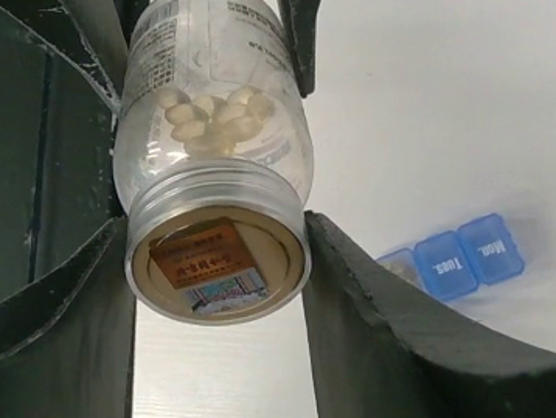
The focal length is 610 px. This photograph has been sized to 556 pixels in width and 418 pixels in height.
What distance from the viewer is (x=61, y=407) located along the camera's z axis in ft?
0.256

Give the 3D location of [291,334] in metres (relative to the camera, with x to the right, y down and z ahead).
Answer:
(0.008, 0.082, 0.412)

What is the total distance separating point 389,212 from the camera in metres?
0.416

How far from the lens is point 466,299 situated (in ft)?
1.319

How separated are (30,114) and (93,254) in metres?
0.387

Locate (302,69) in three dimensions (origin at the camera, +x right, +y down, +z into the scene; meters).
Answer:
(0.007, -0.043, 0.186)

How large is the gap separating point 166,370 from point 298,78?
284 millimetres

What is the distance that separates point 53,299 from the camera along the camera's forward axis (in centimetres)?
9.1

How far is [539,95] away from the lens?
0.416 m

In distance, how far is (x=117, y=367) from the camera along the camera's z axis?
11.6 centimetres

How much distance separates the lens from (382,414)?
7.7cm

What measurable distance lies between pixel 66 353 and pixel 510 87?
1.310 ft

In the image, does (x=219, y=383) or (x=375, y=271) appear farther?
(x=219, y=383)

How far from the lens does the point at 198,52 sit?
154 millimetres

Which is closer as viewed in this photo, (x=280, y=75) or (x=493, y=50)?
(x=280, y=75)

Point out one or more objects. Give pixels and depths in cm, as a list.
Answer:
- cap [218,257]: 13.0 cm

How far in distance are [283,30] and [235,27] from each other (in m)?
0.024

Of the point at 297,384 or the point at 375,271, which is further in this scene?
the point at 297,384
